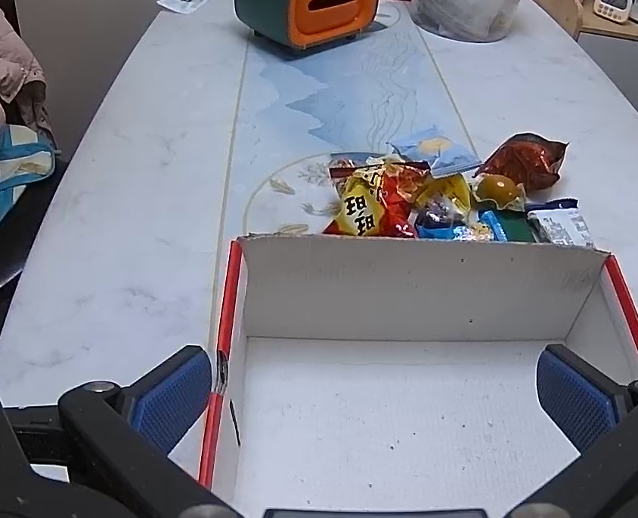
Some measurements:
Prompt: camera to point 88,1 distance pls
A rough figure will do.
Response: Approx. 121cm

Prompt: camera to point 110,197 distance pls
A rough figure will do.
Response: Approx. 57cm

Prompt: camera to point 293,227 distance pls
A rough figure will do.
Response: Approx. 55cm

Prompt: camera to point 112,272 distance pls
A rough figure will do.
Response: Approx. 50cm

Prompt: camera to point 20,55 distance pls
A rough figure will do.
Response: Approx. 105cm

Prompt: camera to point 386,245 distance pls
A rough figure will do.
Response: Approx. 39cm

